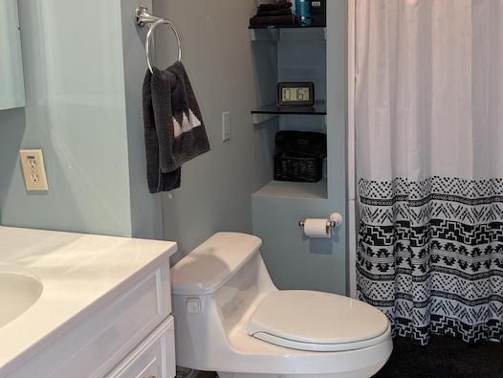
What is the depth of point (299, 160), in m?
2.840
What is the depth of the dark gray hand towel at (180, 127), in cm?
160.5
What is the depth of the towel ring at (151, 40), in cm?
157.2
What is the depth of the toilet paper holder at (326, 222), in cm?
250.0
